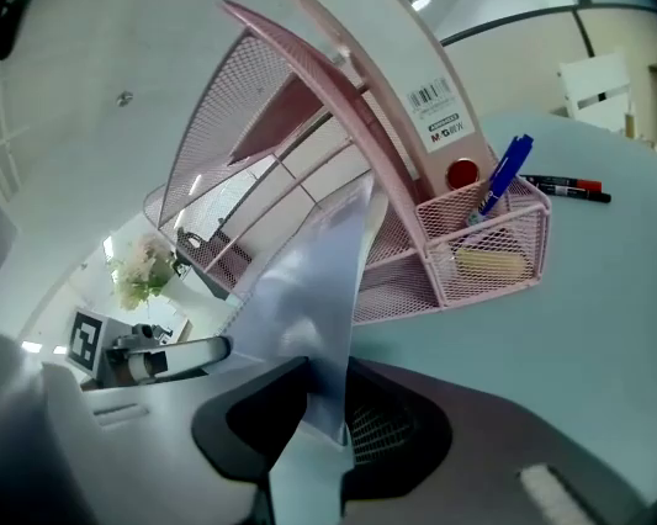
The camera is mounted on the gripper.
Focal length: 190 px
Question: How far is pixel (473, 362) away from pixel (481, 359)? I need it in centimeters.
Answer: 0.6

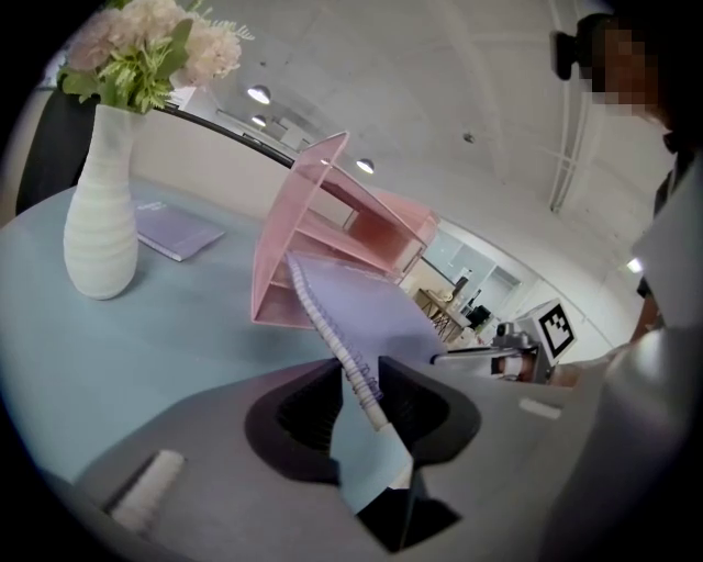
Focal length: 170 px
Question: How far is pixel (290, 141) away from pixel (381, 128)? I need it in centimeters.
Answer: 325.4

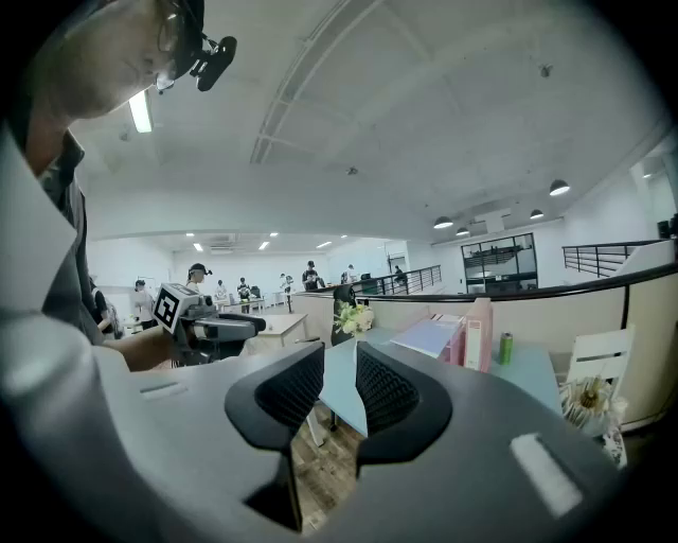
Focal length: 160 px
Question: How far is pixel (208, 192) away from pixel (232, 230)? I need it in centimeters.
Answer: 76.8

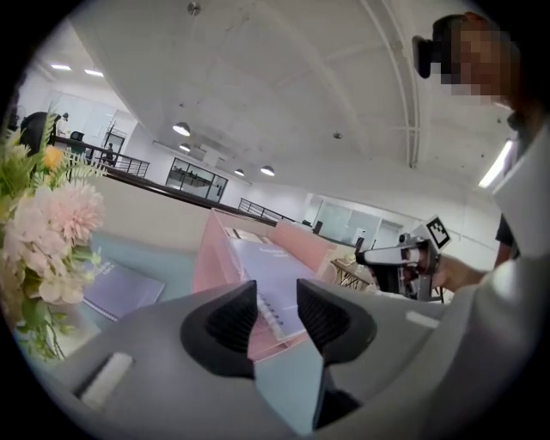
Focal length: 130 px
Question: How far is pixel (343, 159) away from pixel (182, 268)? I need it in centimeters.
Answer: 441.7

